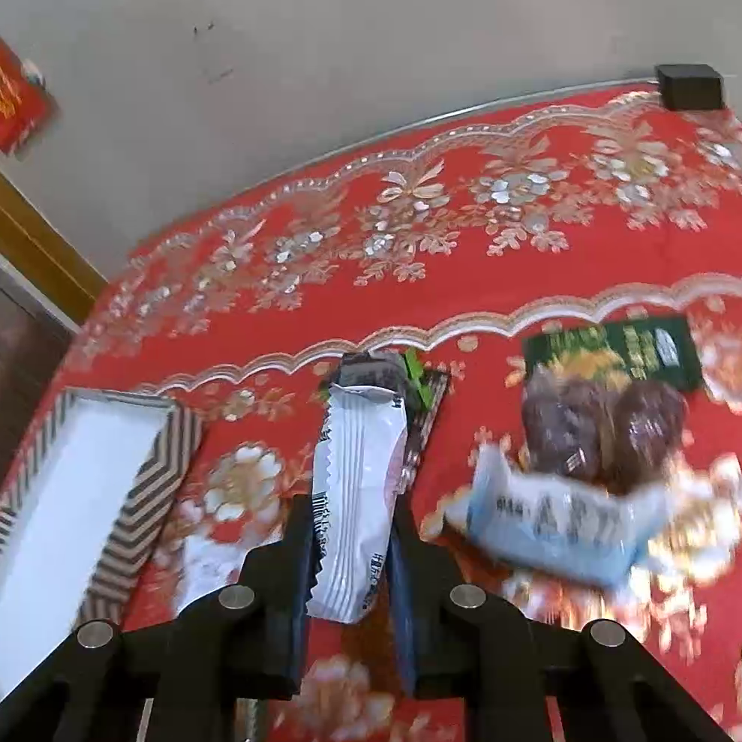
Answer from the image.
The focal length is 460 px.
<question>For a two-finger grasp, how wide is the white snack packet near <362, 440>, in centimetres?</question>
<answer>Around 1.9 centimetres, I'd say.</answer>
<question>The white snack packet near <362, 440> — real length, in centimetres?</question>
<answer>Probably 5.7 centimetres.</answer>
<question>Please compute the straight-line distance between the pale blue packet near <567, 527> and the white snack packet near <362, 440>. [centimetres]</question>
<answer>I get 10.2 centimetres.</answer>
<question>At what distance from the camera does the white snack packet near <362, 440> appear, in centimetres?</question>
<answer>It's 10.6 centimetres away.</answer>
